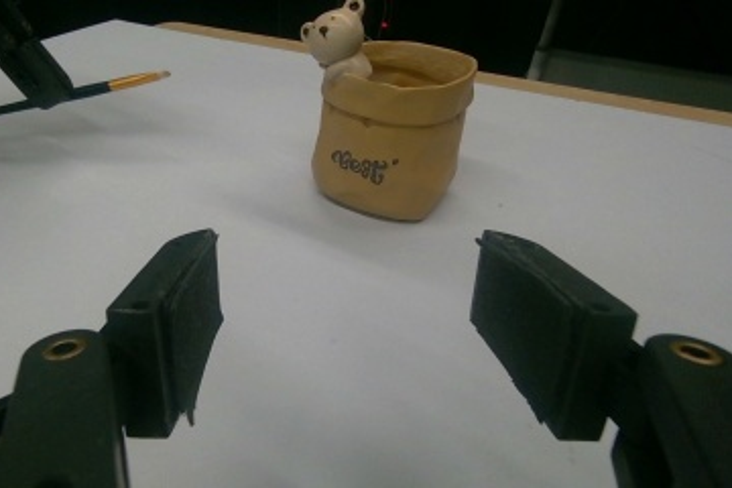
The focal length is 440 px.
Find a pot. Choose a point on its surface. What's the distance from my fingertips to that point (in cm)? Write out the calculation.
Where the fingertips would meet: at (343, 269), depth ≈ 11.2 cm
Pot: at (387, 143), depth ≈ 21.8 cm
Forward = object depth − fingertip depth = 21.8 − 11.2 = 10.6 cm
Right of the fingertips ≈ 3.0 cm
Down from the fingertips ≈ -5.6 cm
Distance = √(forward² + right² + down²) = √(10.6² + 3.0² + (-5.6)²) = 12.4 cm
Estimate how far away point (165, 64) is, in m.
0.47
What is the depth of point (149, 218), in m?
0.26
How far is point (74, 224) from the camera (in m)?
0.26
